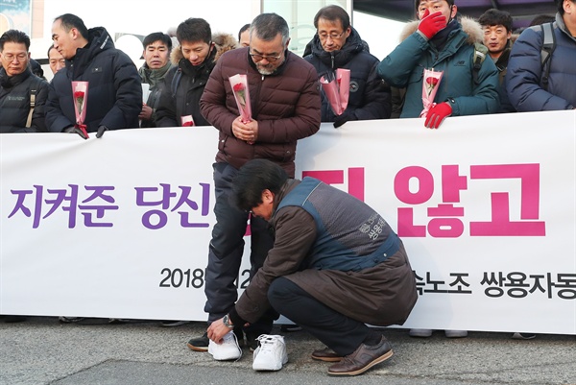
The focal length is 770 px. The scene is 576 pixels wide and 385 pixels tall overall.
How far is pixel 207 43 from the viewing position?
5.27 meters

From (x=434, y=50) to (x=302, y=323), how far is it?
1.95 metres

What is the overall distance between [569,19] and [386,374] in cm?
236

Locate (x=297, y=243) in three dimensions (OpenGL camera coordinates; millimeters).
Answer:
(45, -251, -3811)

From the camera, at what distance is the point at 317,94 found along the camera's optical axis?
4473 mm

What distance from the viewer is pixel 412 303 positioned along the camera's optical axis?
13.4ft

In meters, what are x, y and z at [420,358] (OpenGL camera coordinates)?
(0.72, -0.90, -4.17)

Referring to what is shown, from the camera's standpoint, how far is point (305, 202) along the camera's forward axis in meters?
3.85

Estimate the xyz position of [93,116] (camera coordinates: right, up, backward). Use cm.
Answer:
(-139, 54, -552)

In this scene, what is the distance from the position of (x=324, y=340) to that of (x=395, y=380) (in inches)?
16.5

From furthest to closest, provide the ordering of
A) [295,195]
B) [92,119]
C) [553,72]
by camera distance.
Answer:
[92,119] > [553,72] > [295,195]

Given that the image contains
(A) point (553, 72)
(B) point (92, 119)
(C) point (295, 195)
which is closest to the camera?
(C) point (295, 195)

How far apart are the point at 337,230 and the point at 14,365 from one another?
6.32 ft

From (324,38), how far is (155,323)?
2.23 metres

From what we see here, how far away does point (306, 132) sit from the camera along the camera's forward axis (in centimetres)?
441

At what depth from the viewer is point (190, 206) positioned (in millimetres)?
5137

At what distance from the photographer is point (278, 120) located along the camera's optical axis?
172 inches

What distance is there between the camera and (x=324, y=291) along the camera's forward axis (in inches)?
153

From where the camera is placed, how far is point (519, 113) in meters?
4.56

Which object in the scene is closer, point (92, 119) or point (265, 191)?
point (265, 191)

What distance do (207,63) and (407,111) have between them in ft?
4.65

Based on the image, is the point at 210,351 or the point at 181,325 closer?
the point at 210,351
